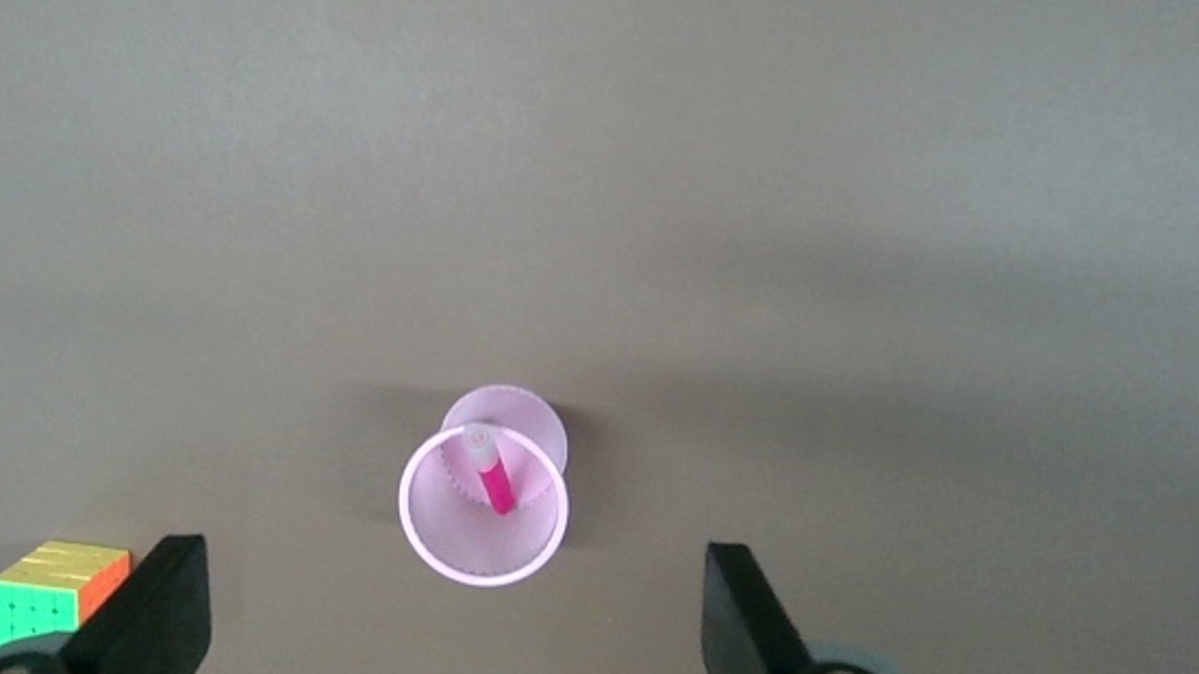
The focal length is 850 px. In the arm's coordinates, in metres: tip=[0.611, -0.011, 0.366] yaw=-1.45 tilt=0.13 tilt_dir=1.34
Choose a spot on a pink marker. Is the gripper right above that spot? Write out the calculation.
Pink marker: pixel (483, 448)
Where the gripper would land: (569, 347)
Gap right in the picture: about -0.039 m
Gap up in the picture: about -0.039 m
Picture right, in the arm's axes = (cos(yaw), sin(yaw)) = (cos(-1.45), sin(-1.45)) = (0.121, -0.993)
Picture up, in the arm's axes = (-sin(yaw), cos(yaw)) = (0.993, 0.121)
Move = gap right * picture right + gap up * picture up = -0.039 * (0.121, -0.993) + (-0.039) * (0.993, 0.121) = (-0.043, 0.034) m
Goal = tip + move = (0.611, -0.011) + (-0.043, 0.034) = (0.568, 0.023) m
Distance to move = sqrt((-0.043)^2 + 0.034^2) = 0.055 m
Lined up (within 0.02 m)? 0.055 >= 0.02, so no
